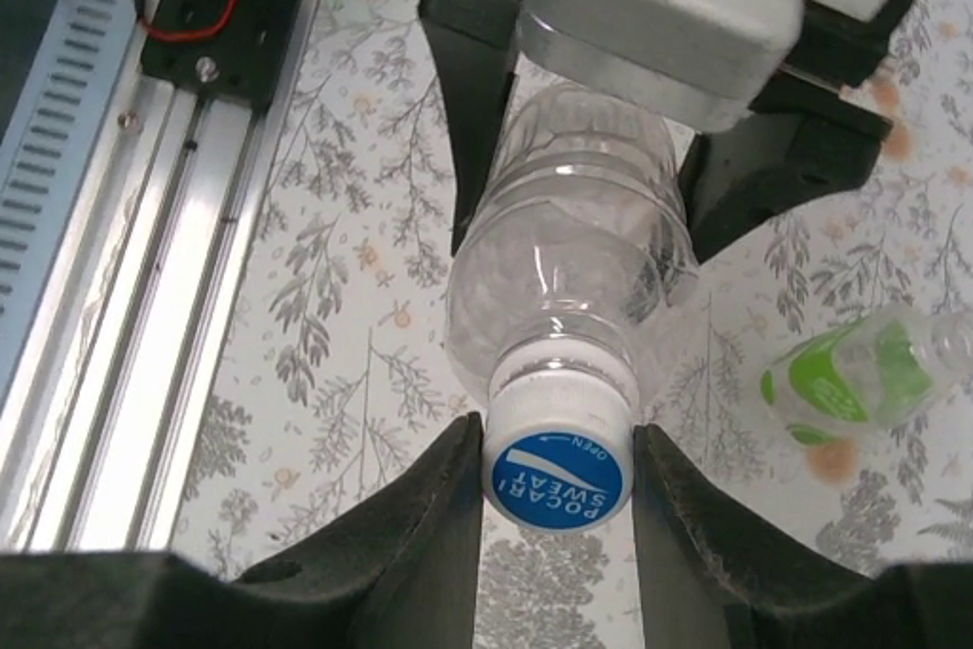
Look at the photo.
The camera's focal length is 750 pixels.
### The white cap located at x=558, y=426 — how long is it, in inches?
Probably 1.5 inches.

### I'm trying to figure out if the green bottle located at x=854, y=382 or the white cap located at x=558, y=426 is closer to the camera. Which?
the white cap

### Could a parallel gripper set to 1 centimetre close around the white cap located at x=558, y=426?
Nope.

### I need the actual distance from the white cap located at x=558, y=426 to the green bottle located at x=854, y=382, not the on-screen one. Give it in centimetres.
Roughly 29.9 centimetres.

